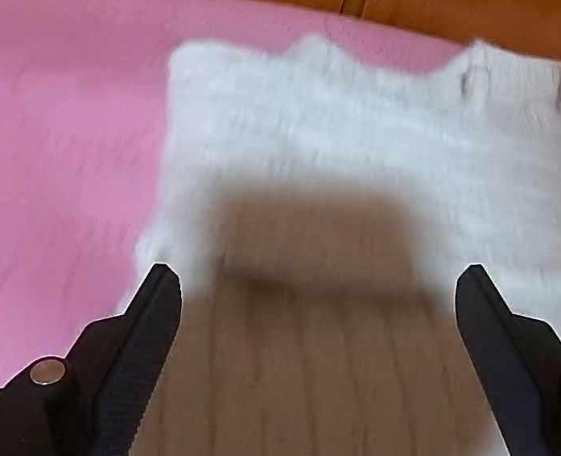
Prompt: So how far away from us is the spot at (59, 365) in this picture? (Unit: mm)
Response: 79 millimeters

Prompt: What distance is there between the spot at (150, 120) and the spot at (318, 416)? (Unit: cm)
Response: 18.0 centimeters

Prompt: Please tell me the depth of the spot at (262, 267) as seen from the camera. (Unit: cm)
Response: 19.2 centimeters

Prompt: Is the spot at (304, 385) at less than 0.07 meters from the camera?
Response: no

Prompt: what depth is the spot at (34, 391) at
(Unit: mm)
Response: 73 millimeters

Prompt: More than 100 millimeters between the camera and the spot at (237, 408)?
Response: yes

